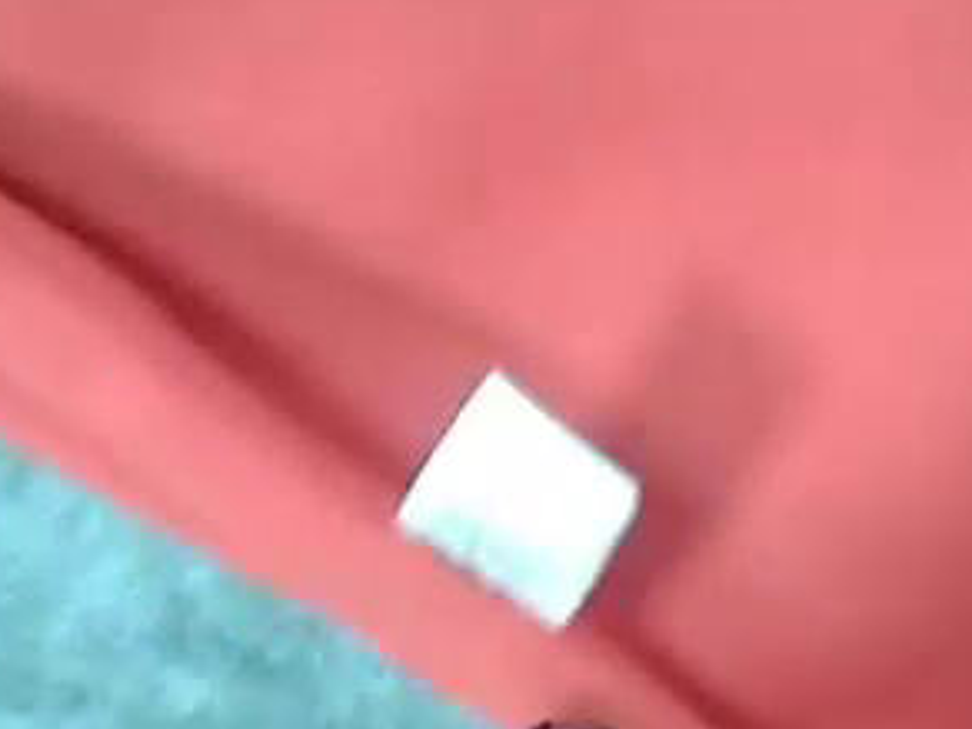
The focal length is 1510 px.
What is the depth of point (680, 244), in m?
0.127
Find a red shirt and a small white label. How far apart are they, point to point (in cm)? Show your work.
Red shirt: pixel (967, 231), depth ~ 12.2 cm
Small white label: pixel (517, 497), depth ~ 13.8 cm
Difference across the image ~ 4.3 cm
Depth difference = 13.8 - 12.2 = 1.6 cm
Distance = sqrt(difference across the image**2 + depth difference**2) = sqrt(4.3**2 + 1.6**2) = 4.6 cm
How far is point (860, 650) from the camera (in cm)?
14.8
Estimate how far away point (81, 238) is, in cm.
13.6
